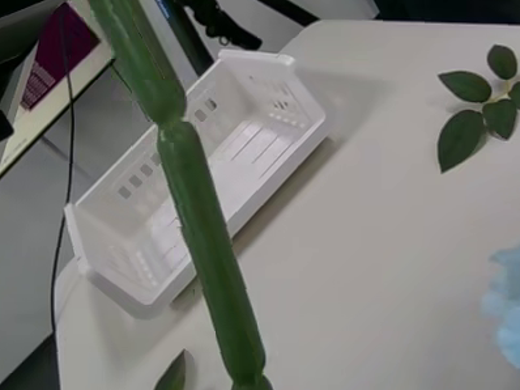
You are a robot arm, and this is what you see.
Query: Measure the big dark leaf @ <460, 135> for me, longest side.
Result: It's 5.9 cm long.
